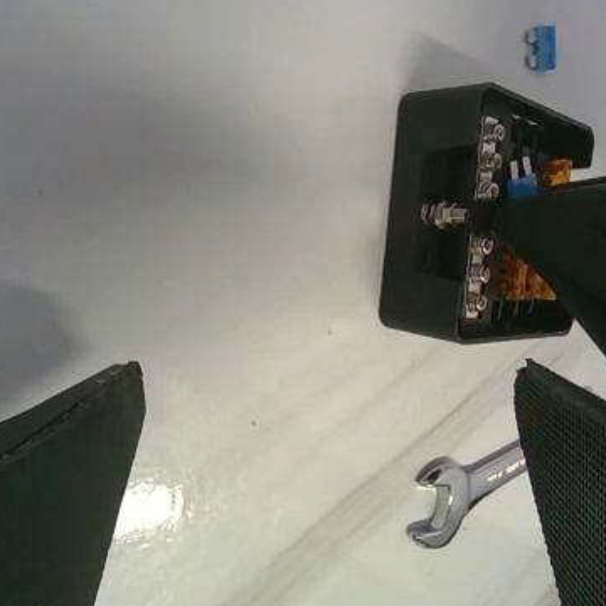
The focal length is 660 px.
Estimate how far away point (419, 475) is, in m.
0.265
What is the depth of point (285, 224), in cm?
19.8
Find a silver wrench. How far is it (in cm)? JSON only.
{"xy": [460, 487], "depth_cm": 27.8}
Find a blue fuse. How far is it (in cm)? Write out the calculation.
Location: (542, 36)
Opposite edges: (541, 26), (541, 71)
Apparent span = 71 - 26 = 45 px
Real span ~ 1.9 cm
Distance from the camera = focal length * real span / apparent span = 660 * 1.9 / 45 = 27.9 cm
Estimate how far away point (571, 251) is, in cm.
20.9
